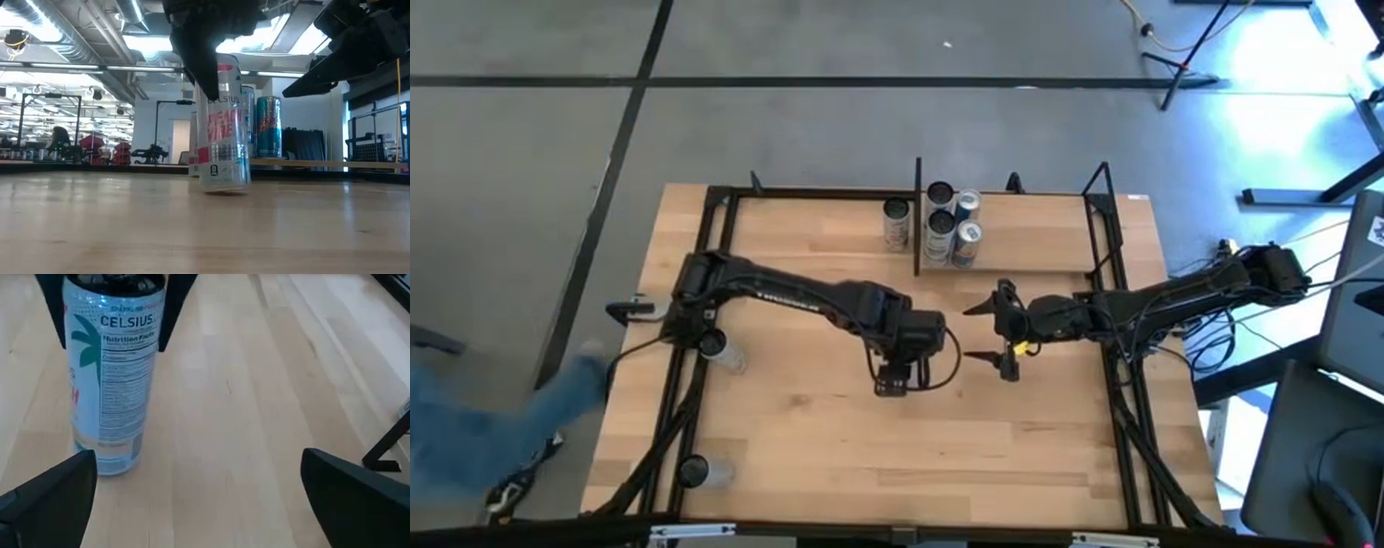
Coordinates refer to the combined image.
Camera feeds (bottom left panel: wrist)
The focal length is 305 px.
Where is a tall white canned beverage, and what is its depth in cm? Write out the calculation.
Pixel: (110, 375)
Edges: (68, 364), (153, 364)
Apparent span = 153 − 68 = 85 px
Physical span ≈ 5.2 cm
Distance = focal length × physical span / apparent span = 305 × 5.2 / 85 = 18.7 cm
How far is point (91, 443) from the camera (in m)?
0.222
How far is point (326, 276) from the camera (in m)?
0.544
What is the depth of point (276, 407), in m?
0.325
